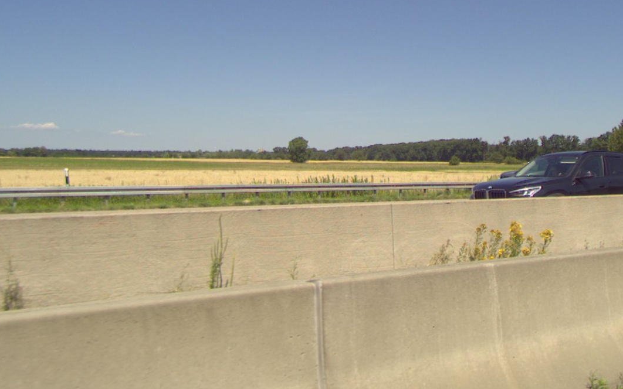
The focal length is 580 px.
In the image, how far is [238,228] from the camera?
4.98 meters

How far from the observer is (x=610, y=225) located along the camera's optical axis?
700cm

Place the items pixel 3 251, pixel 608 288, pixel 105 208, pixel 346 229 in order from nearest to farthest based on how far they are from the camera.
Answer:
pixel 608 288, pixel 3 251, pixel 105 208, pixel 346 229

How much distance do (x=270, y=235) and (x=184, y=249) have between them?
0.72m

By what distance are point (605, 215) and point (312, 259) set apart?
4087 mm

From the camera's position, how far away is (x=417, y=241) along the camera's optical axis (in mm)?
5731

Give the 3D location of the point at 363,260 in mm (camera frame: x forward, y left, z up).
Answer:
(5508, -504, -594)

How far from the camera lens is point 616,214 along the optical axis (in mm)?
7050

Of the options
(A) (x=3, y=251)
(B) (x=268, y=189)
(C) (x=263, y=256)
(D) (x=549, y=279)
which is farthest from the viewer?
(B) (x=268, y=189)

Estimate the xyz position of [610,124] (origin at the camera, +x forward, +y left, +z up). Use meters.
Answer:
(66.83, -36.50, 8.10)

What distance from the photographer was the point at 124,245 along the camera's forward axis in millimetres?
4583

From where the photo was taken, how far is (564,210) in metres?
6.65

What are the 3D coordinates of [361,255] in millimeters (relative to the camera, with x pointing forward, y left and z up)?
(5445, -481, -545)

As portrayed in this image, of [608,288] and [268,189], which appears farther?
[268,189]

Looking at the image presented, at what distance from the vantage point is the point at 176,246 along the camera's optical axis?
4734 mm

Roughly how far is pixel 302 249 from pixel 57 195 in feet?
22.8

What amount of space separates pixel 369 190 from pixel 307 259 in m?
19.9

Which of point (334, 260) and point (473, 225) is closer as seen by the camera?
point (334, 260)

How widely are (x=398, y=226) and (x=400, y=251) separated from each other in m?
0.23

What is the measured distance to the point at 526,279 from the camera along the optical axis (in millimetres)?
3446

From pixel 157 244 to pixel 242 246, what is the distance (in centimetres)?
68

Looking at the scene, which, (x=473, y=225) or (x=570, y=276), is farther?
(x=473, y=225)

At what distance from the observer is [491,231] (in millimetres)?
5884
